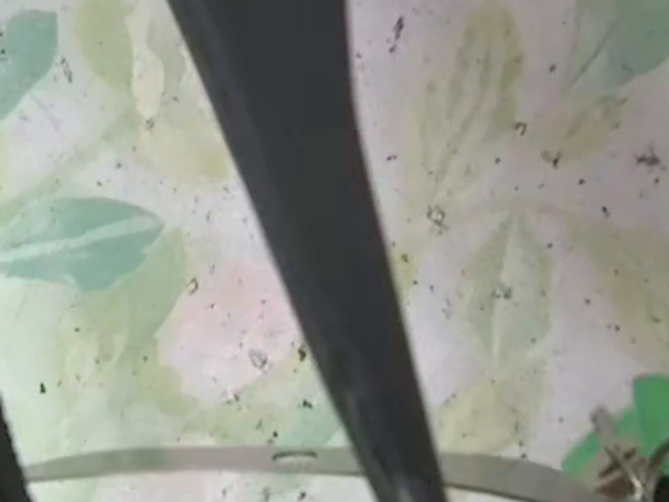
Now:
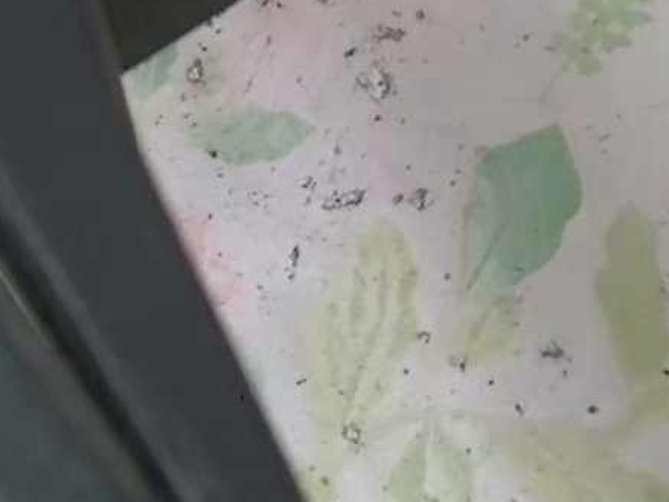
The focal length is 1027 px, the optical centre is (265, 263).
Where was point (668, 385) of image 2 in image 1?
out of view
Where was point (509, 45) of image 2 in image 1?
out of view
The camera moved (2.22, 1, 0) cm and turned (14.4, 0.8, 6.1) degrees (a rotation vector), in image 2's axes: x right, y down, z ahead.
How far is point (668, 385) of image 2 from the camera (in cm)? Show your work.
Match in image 1: out of view, so can't triangulate
Depth by eye ≈ 27.1 cm
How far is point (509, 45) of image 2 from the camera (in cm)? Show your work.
Match in image 1: out of view, so can't triangulate
Depth by eye ≈ 30.7 cm
